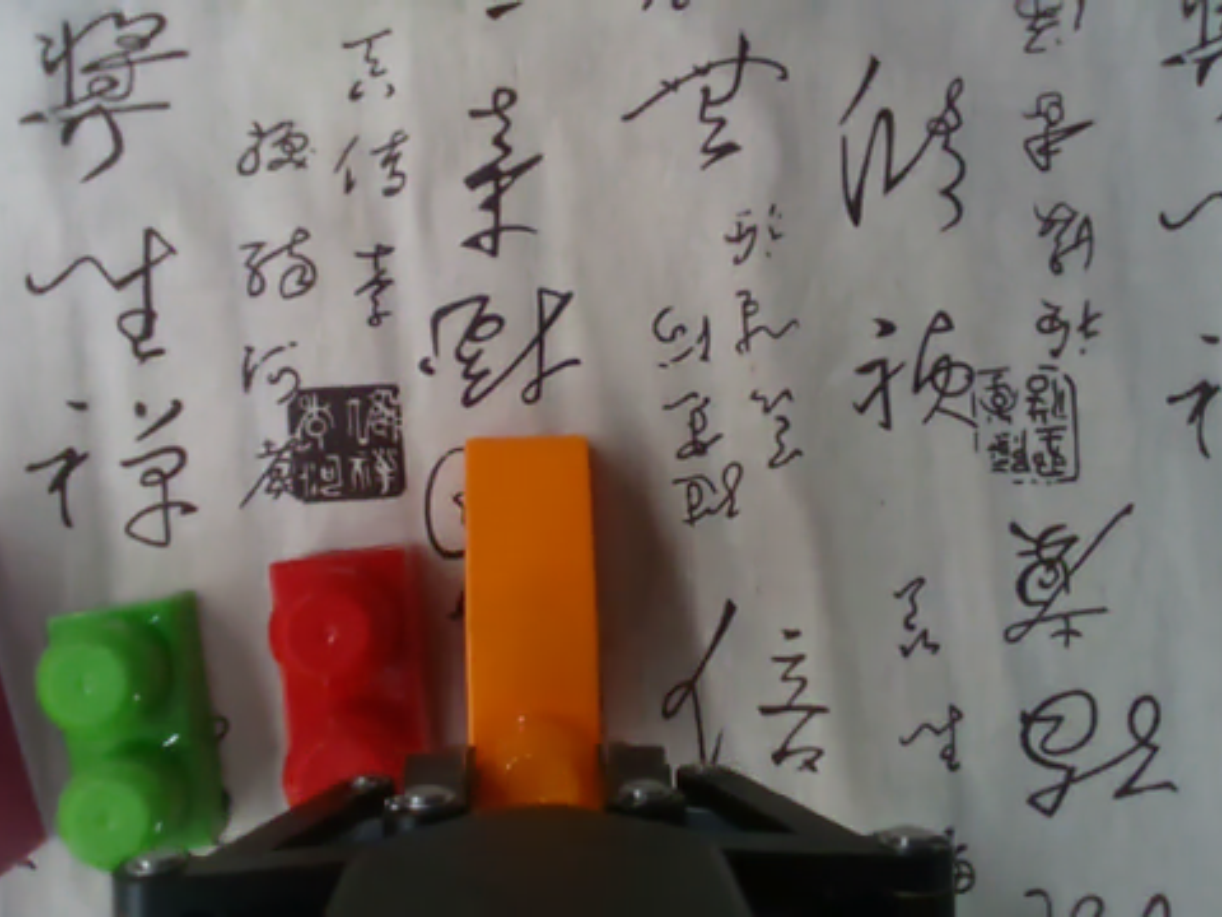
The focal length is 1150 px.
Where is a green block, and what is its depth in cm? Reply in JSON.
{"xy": [126, 704], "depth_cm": 26.5}
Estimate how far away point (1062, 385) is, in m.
0.312
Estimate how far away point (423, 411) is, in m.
0.307
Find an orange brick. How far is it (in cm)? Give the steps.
Pixel: (528, 495)
Edges: (466, 624), (595, 621)
Size in the image = √((595 − 466)² + (624 − 621)²) = 129 px
Physical size ≈ 2.9 cm
Depth = focal length × physical size ÷ size in the image = 1150 × 2.9 ÷ 129 = 25.9 cm
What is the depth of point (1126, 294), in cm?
31.3
